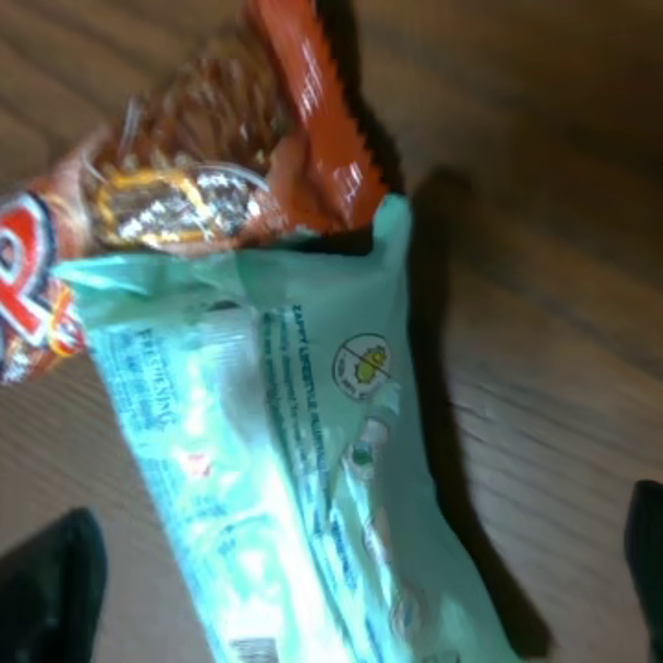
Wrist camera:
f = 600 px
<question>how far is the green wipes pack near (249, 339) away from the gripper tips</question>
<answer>The Euclidean distance from the gripper fingertips to the green wipes pack near (249, 339) is 42mm.</answer>
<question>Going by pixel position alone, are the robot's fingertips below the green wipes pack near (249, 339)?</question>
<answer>Yes.</answer>
